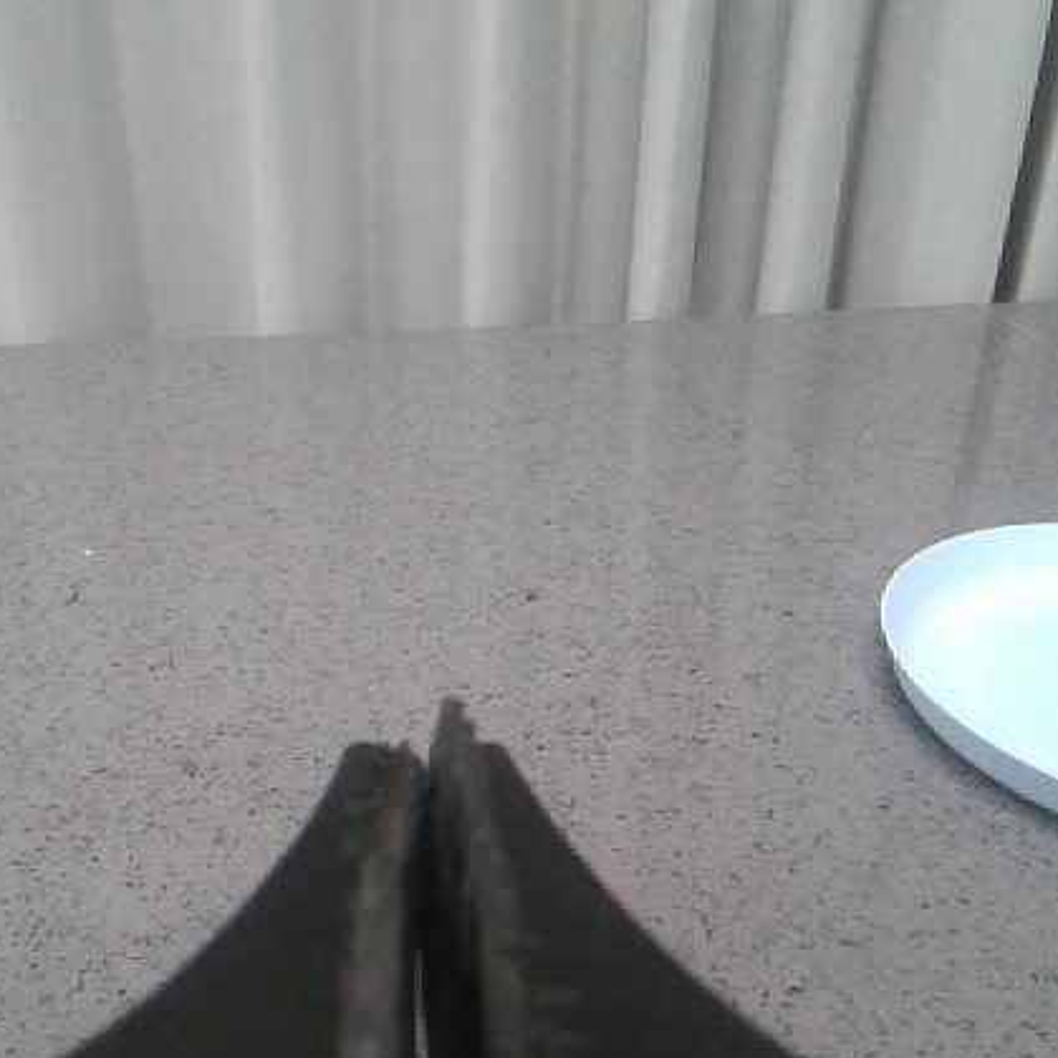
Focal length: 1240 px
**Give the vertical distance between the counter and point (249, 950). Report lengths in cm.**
About 18.8 centimetres.

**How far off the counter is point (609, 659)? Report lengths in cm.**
About 0.0 centimetres.

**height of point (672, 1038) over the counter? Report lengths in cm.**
About 19.0 centimetres.

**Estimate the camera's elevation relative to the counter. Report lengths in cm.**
About 24.9 centimetres.

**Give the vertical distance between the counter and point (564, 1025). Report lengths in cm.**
About 19.1 centimetres.

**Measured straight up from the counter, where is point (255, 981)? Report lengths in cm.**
About 19.0 centimetres.

